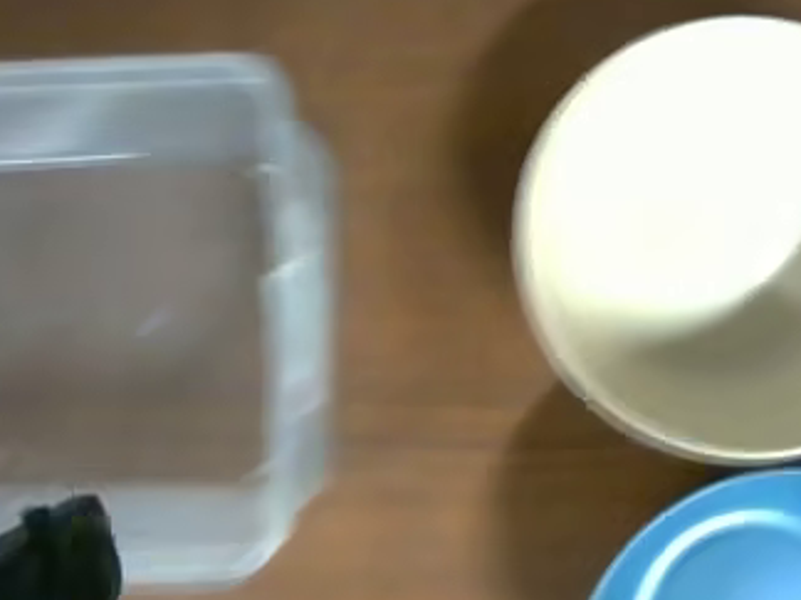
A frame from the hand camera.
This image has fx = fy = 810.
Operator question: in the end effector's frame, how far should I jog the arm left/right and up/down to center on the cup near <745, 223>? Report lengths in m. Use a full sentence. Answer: The in-plane displacement from the gripper axis to the cup near <745, 223> amounts to 0.110 metres right and 0.071 metres down.
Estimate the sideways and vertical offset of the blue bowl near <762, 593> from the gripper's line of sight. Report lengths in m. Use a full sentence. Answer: The horizontal and vertical correction to target the blue bowl is 0.113 metres right and 0.211 metres down.
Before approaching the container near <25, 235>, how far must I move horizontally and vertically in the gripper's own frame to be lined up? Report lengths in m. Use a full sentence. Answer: The sideways and vertical offset from the gripper's axis to the container near <25, 235> is 0.234 metres left and 0.086 metres down.
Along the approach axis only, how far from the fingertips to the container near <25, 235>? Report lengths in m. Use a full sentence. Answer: The gripper's remaining advance to be level with the container near <25, 235> is 0.283 metres.
